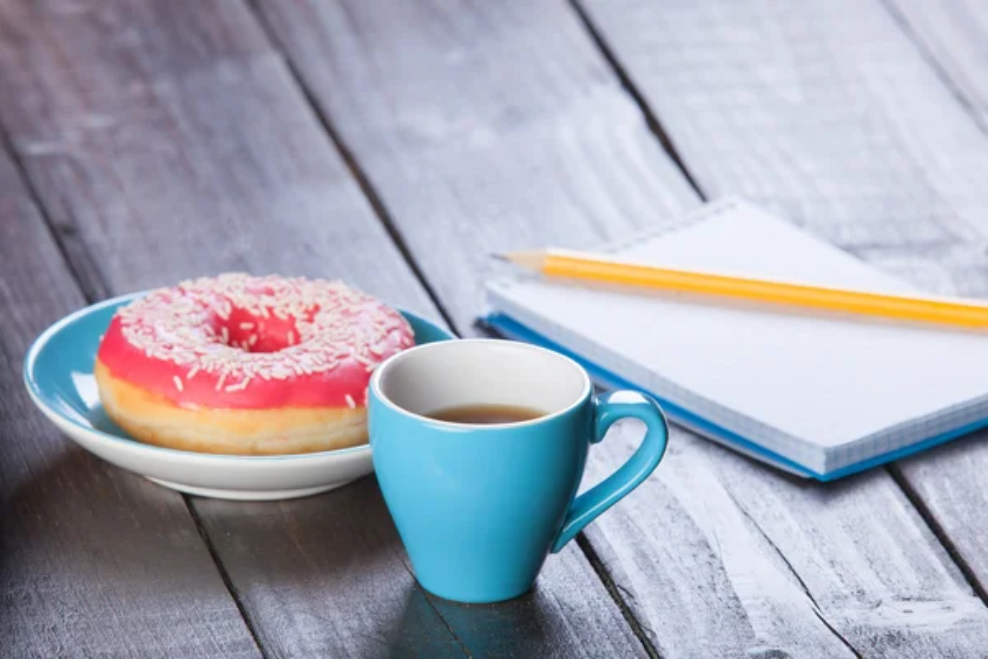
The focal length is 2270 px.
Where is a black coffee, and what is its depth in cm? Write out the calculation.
Pixel: (486, 414)
Endpoints: (427, 414), (544, 414)
Span in pixels = 544 - 427 = 117 px
Physical span: about 3.2 cm
Depth = focal length * physical span / span in pixels = 2270 * 3.2 / 117 = 62.1 cm
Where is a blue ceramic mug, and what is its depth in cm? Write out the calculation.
Pixel: (494, 468)
Endpoints: (386, 501), (656, 406)
Span in pixels = sqrt((656 - 386)^2 + (501 - 406)^2) = 286 px
Physical span: about 7.6 cm
Depth = focal length * physical span / span in pixels = 2270 * 7.6 / 286 = 60.3 cm
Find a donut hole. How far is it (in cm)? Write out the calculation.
Pixel: (256, 331)
Endpoints: (214, 328), (298, 338)
Span in pixels = sqrt((298 - 214)^2 + (338 - 328)^2) = 85 px
Physical span: about 2.6 cm
Depth = focal length * physical span / span in pixels = 2270 * 2.6 / 85 = 69.4 cm
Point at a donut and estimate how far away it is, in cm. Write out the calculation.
Pixel: (246, 363)
Endpoints: (94, 373), (414, 340)
Span in pixels = sqrt((414 - 94)^2 + (373 - 340)^2) = 322 px
Physical span: about 9.4 cm
Depth = focal length * physical span / span in pixels = 2270 * 9.4 / 322 = 66.3 cm
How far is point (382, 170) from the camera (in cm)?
88.7
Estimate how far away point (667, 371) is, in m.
0.719
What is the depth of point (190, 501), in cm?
66.2
